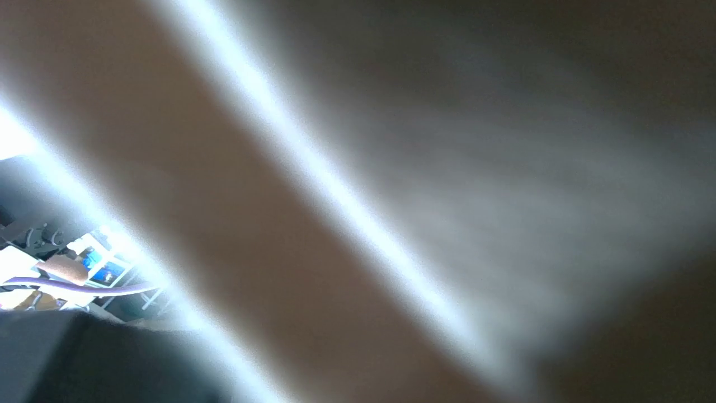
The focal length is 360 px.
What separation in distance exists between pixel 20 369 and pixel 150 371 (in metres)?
0.02

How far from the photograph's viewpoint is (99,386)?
38 mm

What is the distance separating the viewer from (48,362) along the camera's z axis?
3.3 centimetres

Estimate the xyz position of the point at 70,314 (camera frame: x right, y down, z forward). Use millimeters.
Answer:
(-28, 11, 35)

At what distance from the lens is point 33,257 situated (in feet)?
1.05

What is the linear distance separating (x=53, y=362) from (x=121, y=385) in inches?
0.43

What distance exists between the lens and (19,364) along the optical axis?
32mm

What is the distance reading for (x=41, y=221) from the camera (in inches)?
12.07

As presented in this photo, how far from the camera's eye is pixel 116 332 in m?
0.04

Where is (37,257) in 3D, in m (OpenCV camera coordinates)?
(-0.287, 0.052, 0.324)

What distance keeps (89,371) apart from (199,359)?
2.0cm

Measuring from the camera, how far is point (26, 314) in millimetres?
35

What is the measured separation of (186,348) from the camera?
51 millimetres

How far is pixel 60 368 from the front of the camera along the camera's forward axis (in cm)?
3.4

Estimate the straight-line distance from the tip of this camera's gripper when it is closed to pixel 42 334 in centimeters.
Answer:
12.0

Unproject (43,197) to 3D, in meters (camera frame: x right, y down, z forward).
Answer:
(-0.274, -0.002, 0.315)

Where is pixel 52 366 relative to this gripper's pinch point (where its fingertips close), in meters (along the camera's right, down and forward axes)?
(-0.027, -0.002, -0.117)
